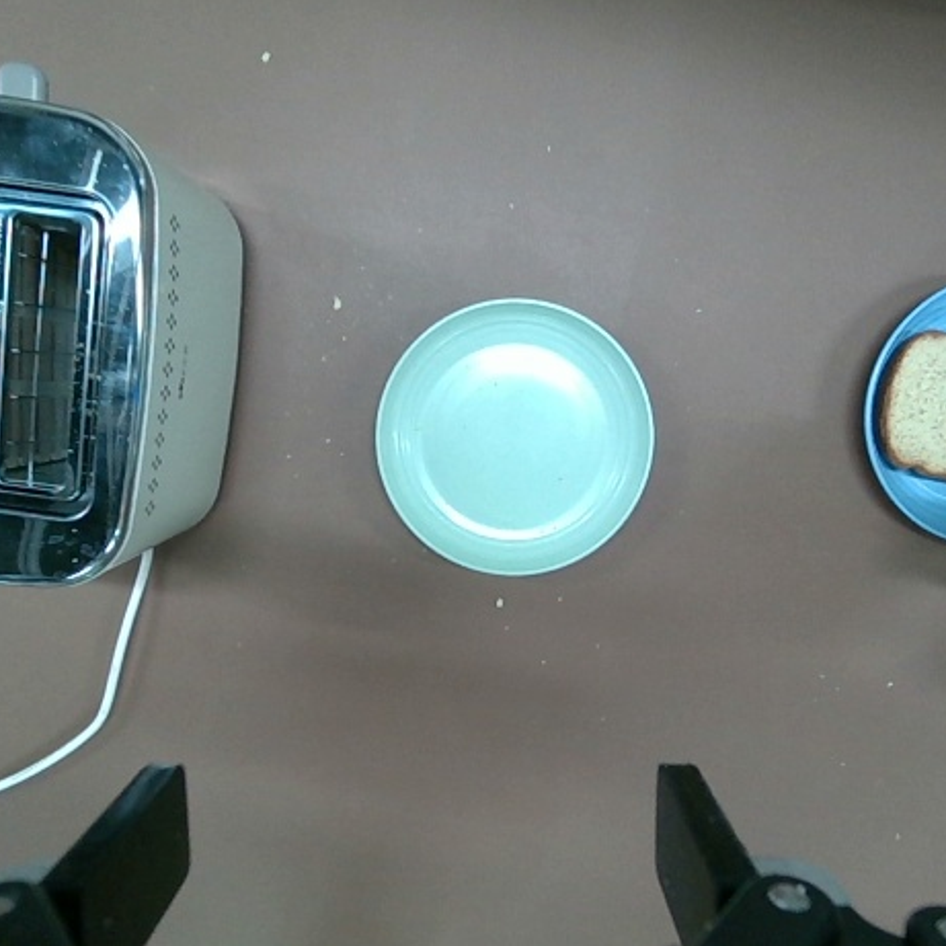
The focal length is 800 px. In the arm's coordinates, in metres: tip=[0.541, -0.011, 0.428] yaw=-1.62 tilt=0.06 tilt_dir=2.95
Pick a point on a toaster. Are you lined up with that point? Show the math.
Toaster: pixel (109, 257)
Spot straight below the gripper: (466, 478)
Offset right in the image ≈ -0.173 m
Offset up in the image ≈ 0.142 m
Image right, in the arm's axes = (cos(yaw), sin(yaw)) = (cos(-1.62), sin(-1.62)) = (-0.049, -0.999)
Image up, in the arm's axes = (-sin(yaw), cos(yaw)) = (0.999, -0.049)
Move = offset right × image right + offset up × image up = -0.173 × (-0.049, -0.999) + 0.142 × (0.999, -0.049) = (0.150, 0.166) m
Target = tip + move = (0.541, -0.011) + (0.150, 0.166) = (0.691, 0.155) m
Length of the move = √(0.150² + 0.166²) = 0.224 m
Lined up (within 0.02 m)? 0.224 ≥ 0.02, so no
